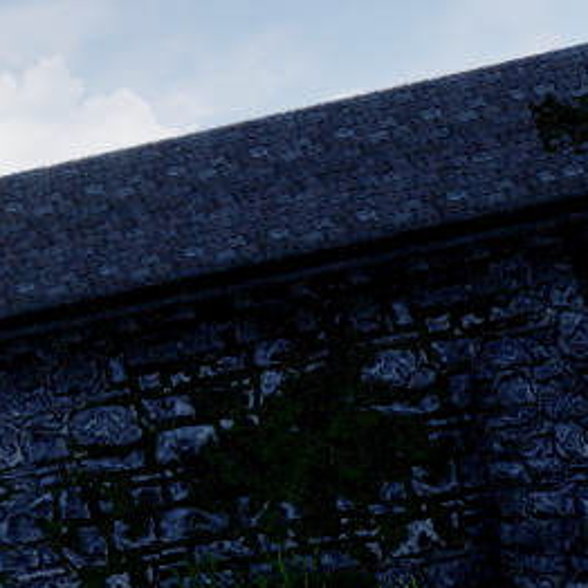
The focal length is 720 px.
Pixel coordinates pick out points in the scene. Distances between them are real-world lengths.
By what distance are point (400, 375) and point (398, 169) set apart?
349cm

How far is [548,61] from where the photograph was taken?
13227mm

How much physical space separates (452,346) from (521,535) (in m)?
2.96

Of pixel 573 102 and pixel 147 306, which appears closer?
pixel 147 306

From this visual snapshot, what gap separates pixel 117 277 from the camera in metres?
12.2

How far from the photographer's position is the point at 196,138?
1257 cm

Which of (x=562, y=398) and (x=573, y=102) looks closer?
(x=562, y=398)

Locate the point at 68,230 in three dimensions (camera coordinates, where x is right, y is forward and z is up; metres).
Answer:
(-4.01, 12.17, 1.13)

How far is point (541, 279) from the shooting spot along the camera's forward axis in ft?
42.8

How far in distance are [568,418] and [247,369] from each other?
193 inches

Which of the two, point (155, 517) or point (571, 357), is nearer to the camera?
point (155, 517)

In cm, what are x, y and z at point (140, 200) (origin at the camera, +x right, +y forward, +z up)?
(-274, 1235, 165)

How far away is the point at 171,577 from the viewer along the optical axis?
478 inches

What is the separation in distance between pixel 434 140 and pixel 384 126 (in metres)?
0.85

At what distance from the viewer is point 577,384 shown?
1269 cm

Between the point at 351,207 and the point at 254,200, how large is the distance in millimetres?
1630

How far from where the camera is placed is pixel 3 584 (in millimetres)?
11867

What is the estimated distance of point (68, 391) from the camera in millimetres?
12331

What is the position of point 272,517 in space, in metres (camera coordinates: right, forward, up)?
(-0.47, 12.41, -3.64)

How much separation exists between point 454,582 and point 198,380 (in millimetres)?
5049

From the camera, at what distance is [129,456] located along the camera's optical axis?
12304 millimetres
